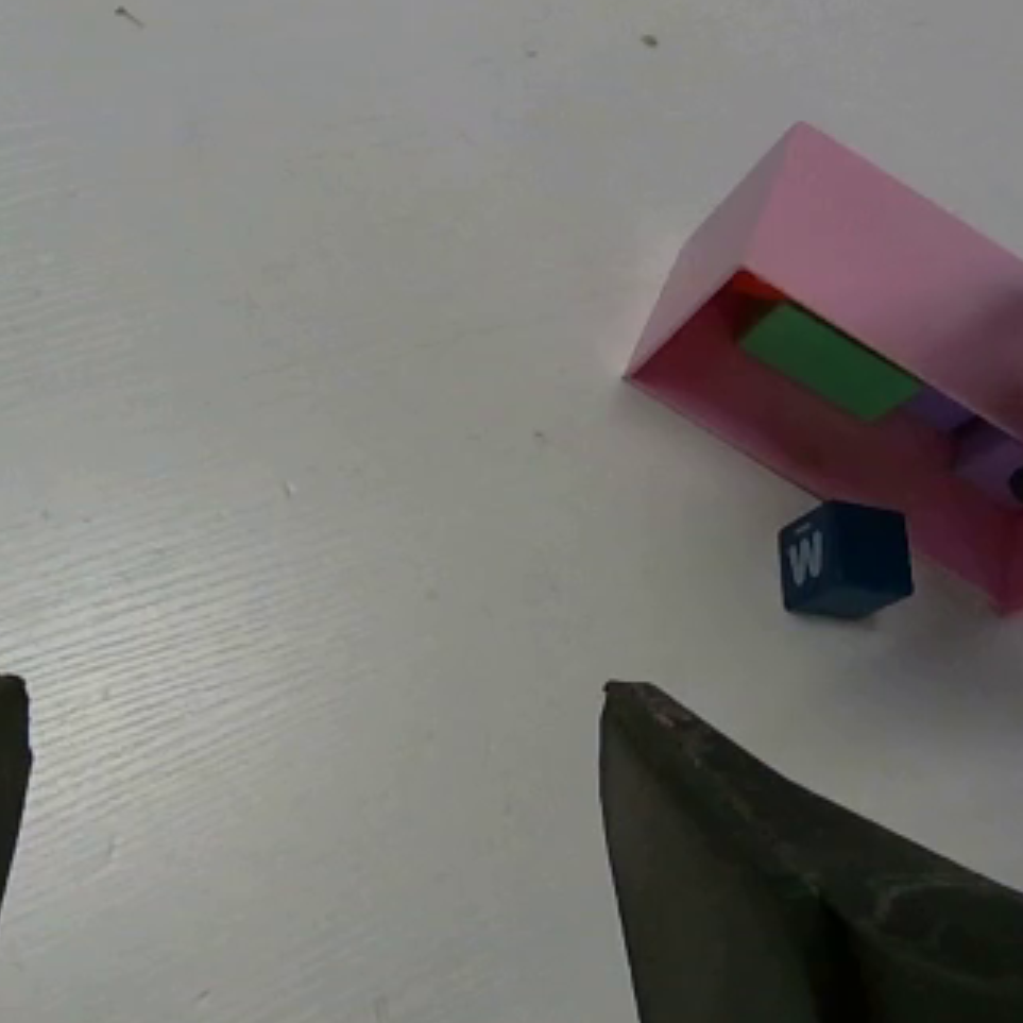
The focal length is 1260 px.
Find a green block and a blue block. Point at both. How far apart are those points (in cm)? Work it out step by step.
Green block: at (798, 345), depth ~ 43.5 cm
Blue block: at (846, 568), depth ~ 39.9 cm
Difference across the image ~ 7.8 cm
Depth difference = 43.5 - 39.9 = 3.6 cm
Distance = sqrt(difference across the image**2 + depth difference**2) = sqrt(7.8**2 + 3.6**2) = 8.6 cm
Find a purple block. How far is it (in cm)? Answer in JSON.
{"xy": [973, 466], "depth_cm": 45.4}
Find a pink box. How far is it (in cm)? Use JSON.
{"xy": [827, 234], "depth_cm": 38.3}
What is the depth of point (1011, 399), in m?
0.383
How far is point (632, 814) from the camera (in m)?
0.131
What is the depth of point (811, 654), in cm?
41.9
